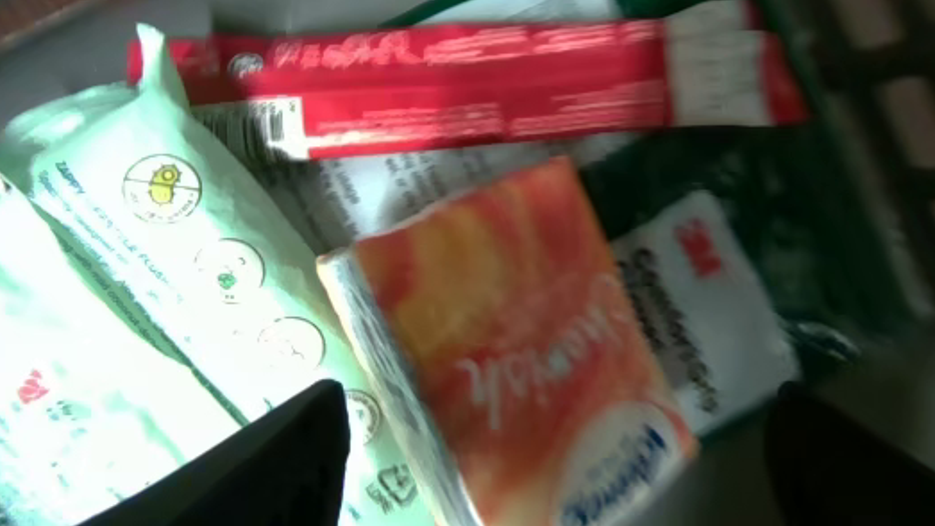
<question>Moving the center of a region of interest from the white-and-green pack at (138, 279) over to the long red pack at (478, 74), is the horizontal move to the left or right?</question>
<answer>Right.</answer>
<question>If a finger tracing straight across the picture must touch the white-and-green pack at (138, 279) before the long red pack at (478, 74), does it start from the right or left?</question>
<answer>Left.</answer>
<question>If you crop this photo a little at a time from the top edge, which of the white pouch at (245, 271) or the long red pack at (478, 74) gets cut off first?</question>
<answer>The long red pack.</answer>
